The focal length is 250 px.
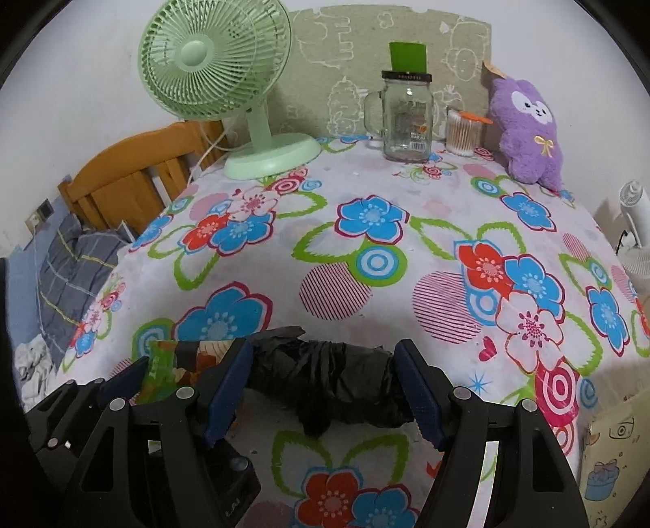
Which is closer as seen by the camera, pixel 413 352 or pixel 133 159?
pixel 413 352

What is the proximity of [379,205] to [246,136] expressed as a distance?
1.276 ft

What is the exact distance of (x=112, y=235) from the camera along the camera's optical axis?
2.036 ft

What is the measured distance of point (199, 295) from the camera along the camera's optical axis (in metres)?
0.200

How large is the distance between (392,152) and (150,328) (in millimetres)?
369

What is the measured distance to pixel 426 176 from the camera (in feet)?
0.963

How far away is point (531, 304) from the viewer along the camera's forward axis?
15.1 centimetres

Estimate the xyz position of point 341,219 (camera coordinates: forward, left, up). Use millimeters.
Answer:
(246, -19, 60)

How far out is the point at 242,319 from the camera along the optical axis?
179 mm

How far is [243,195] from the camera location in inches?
12.25

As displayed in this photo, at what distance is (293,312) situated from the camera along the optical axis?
0.178 metres

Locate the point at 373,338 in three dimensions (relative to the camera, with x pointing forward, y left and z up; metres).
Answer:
(0.157, -0.033, -0.039)

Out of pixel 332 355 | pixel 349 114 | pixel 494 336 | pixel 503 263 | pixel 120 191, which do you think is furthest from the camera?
pixel 120 191

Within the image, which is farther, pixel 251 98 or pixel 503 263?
pixel 251 98

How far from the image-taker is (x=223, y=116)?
26.4 cm

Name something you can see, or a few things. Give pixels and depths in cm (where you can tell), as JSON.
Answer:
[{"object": "cotton swab tub", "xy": [461, 134], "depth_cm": 31.9}, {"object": "purple plush toy", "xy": [528, 134]}, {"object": "glass jar mug", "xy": [406, 118]}, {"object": "packet", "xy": [171, 366], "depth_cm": 12.7}, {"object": "green desk fan", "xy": [228, 81], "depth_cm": 20.8}, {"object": "white fan", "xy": [634, 228]}]

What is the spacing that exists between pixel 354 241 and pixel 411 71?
10.07 inches

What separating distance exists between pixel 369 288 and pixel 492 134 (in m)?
0.428
